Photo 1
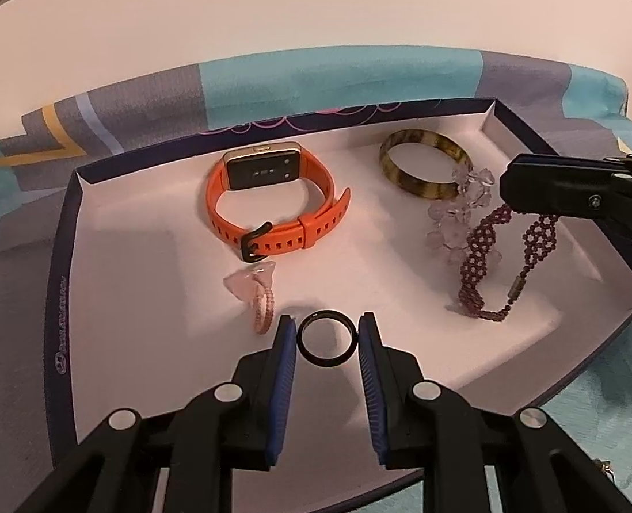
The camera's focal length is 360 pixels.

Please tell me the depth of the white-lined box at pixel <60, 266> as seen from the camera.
approximately 132 mm
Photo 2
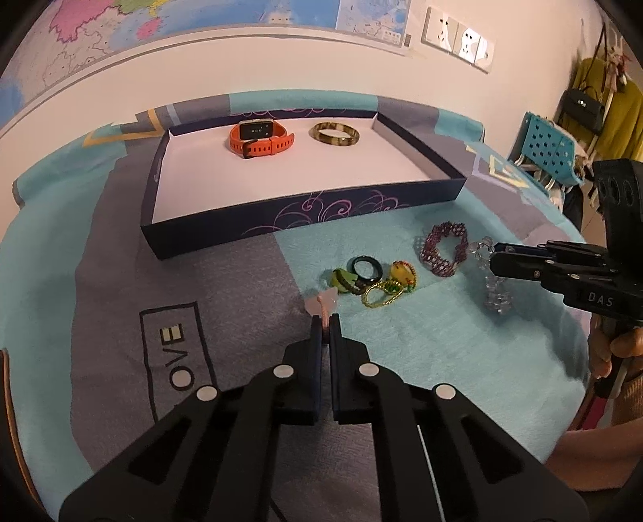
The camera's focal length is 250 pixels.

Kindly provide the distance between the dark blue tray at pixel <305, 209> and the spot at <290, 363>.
approximately 112 mm
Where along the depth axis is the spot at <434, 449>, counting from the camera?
approximately 53 mm
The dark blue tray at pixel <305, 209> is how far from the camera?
approximately 170 mm
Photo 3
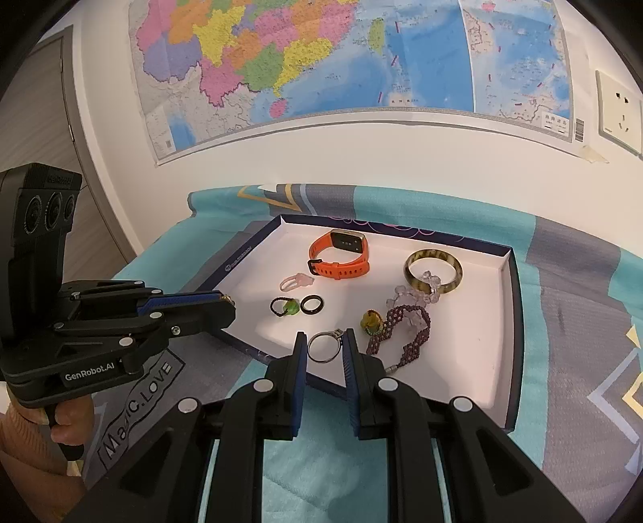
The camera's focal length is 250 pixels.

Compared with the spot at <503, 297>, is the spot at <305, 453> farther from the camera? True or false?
false
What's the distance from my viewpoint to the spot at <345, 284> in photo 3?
approximately 249 mm
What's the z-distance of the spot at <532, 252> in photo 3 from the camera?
approximately 232 mm
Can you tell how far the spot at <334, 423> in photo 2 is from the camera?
approximately 102 mm
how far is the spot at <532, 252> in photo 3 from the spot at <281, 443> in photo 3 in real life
approximately 347 mm
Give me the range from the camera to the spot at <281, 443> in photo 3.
approximately 143 mm
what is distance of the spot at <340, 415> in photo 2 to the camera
approximately 66 mm
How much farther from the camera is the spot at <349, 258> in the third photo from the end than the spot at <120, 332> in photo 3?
86 mm
